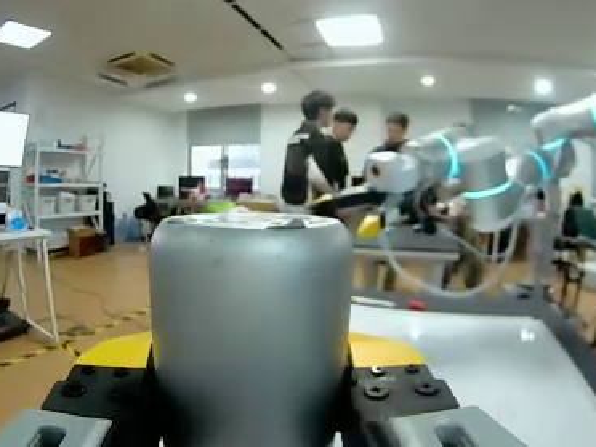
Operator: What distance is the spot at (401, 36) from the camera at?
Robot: roughly 3.08 m
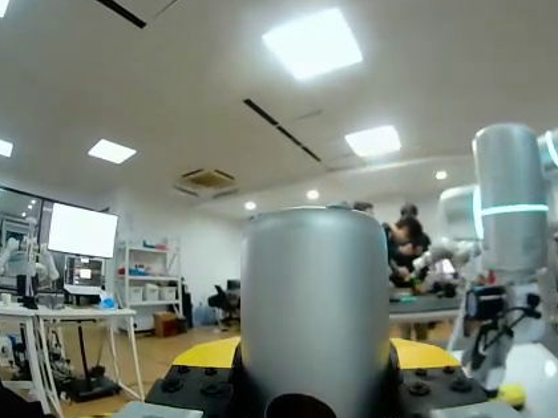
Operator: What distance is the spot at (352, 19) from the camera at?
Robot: roughly 1.63 m
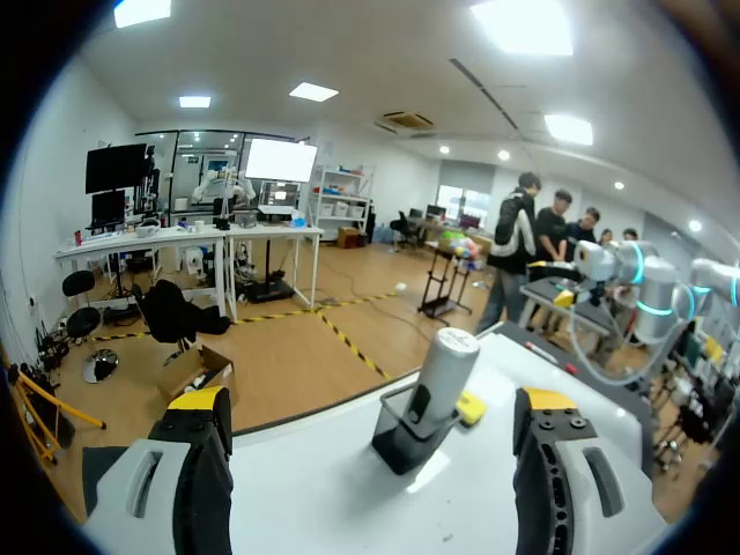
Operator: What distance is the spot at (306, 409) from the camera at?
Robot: roughly 1.17 m
